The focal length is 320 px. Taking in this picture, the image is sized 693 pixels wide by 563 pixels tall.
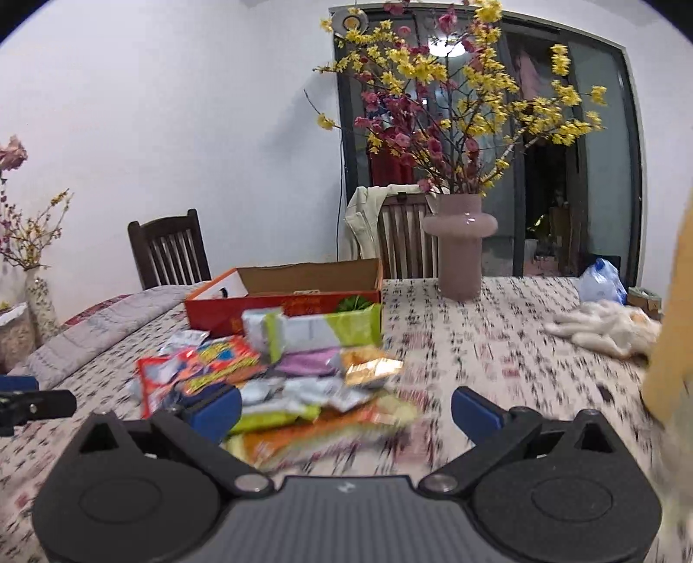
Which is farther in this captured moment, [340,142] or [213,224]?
[340,142]

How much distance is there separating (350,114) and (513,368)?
195.3 centimetres

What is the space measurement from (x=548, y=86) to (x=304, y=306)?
288.3cm

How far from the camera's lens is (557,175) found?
2983 millimetres

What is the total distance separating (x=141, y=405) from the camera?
327mm

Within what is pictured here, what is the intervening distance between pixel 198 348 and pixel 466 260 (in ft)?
1.54

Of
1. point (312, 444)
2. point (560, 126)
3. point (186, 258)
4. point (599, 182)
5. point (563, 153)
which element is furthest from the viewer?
point (563, 153)

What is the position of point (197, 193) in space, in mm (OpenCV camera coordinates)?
(-711, -561, 1326)

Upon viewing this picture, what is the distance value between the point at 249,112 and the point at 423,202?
132.0 cm

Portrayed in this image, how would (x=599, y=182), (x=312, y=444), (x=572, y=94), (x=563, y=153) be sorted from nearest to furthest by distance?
(x=312, y=444), (x=572, y=94), (x=599, y=182), (x=563, y=153)

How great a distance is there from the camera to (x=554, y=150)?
2879mm

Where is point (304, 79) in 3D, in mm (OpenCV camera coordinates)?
(-281, -1503, 1672)

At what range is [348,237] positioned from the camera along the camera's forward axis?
1355 millimetres

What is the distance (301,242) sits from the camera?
2017 millimetres

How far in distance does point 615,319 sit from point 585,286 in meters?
0.12

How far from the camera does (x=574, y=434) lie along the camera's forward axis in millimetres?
65

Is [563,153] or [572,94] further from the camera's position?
[563,153]

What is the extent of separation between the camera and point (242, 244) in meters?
1.78

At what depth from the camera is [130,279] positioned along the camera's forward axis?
0.93 m

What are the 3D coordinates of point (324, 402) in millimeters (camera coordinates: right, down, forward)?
(-22, 83, 289)

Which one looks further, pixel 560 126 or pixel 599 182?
pixel 599 182

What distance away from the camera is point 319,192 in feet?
6.29

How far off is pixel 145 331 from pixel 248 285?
253 mm
